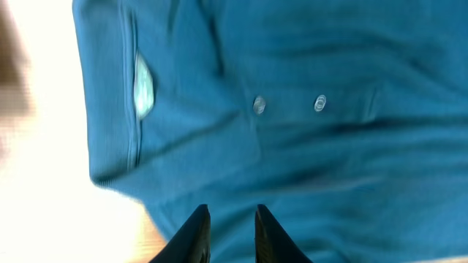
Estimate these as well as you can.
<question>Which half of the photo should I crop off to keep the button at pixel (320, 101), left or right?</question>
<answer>left</answer>
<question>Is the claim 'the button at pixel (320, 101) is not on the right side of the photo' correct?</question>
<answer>no</answer>
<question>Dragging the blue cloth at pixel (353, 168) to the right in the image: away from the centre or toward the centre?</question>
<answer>away from the centre</answer>
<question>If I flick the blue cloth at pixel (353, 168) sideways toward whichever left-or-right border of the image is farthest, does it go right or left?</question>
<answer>left</answer>
